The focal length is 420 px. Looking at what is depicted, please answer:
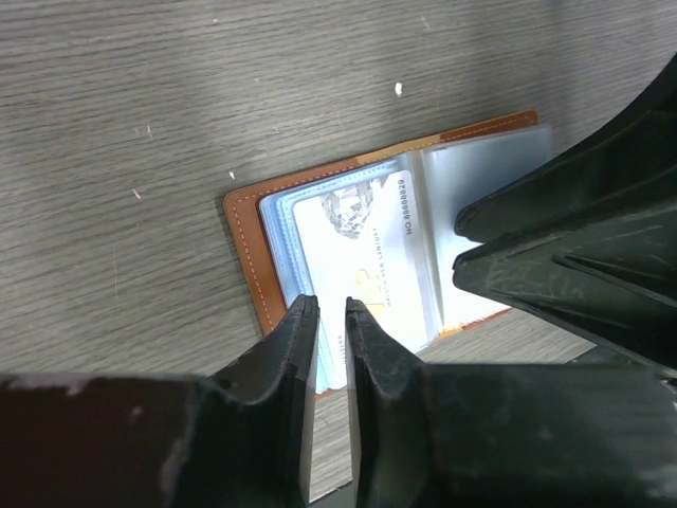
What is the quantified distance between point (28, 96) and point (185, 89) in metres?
0.05

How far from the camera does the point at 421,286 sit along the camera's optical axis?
19.9 centimetres

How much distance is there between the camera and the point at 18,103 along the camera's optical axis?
5.05 inches

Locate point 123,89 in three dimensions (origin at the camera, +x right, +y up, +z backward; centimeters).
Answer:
(-7.3, 5.6, -13.8)

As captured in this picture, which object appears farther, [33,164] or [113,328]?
[113,328]

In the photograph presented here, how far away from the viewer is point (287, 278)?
0.565 feet

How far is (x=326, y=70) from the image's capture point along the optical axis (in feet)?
0.54

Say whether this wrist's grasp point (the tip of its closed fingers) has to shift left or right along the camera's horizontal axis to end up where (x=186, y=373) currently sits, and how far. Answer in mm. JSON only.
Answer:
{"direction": "left", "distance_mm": 60}

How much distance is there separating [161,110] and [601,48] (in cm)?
22.4

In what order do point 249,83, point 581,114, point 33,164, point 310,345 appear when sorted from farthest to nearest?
point 581,114 > point 249,83 > point 33,164 > point 310,345

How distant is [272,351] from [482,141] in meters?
0.15

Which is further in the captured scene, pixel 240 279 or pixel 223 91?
pixel 240 279

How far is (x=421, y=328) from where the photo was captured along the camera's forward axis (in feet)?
0.67

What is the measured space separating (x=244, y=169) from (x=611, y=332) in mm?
146

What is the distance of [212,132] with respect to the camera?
0.502ft

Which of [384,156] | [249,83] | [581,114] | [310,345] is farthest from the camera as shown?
[581,114]

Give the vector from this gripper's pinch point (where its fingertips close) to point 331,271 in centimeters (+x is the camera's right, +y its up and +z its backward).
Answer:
(0.0, 1.2, -2.8)

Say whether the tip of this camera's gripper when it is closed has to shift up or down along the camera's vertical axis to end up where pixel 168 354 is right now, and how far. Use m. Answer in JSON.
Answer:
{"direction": "down", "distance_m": 0.021}

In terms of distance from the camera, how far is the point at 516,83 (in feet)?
0.66

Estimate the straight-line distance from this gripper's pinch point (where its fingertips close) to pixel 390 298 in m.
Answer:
0.05

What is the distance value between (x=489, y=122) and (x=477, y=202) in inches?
1.71

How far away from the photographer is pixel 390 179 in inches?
7.01

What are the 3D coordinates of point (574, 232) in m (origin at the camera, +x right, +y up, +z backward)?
(0.075, 0.008, -0.132)

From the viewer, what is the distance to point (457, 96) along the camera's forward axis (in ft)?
0.63

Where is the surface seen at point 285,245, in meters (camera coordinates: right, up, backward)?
(-0.022, 0.005, -0.168)

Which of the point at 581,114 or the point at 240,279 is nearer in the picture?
the point at 240,279

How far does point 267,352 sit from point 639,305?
0.13 m
